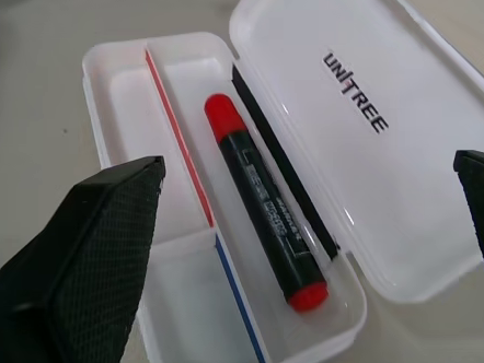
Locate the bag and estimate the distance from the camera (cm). The camera can't see the bag from here.
